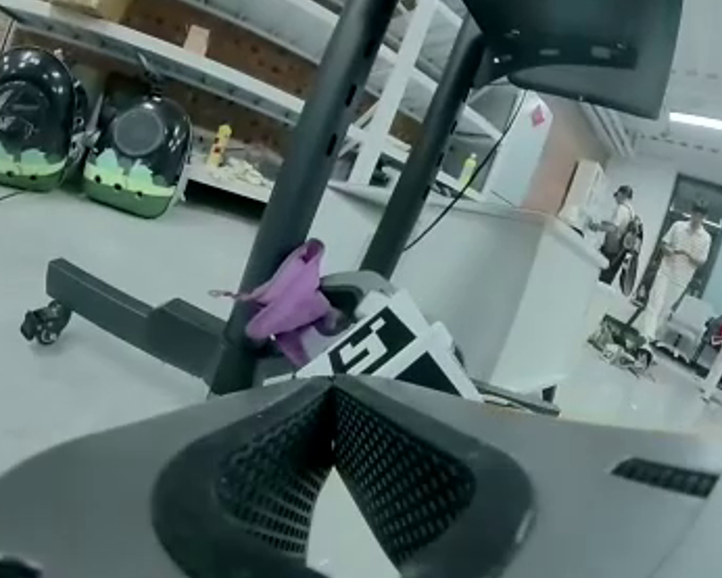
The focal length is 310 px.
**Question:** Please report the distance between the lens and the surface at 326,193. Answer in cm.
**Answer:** ~115.1 centimetres

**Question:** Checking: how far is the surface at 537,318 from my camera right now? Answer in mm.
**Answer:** ~611 millimetres

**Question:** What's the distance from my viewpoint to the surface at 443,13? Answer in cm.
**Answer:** ~125.8 centimetres

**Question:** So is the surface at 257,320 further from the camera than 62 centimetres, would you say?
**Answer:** nope

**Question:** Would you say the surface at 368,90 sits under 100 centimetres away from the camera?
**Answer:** nope

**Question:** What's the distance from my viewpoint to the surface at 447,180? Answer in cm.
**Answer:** ~176.3 centimetres

